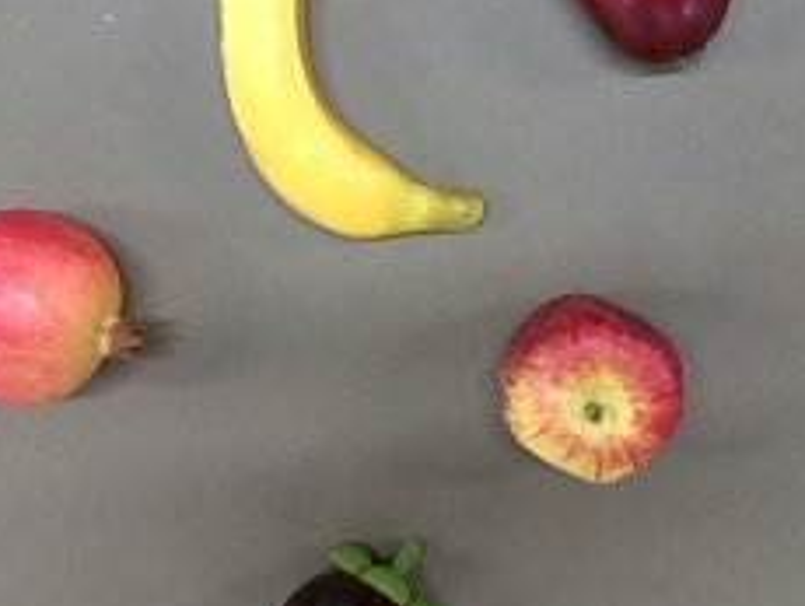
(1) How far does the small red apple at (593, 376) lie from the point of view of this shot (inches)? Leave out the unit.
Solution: 20.0
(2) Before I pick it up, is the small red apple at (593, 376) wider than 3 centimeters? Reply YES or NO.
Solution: YES
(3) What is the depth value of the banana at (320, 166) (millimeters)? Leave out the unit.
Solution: 530
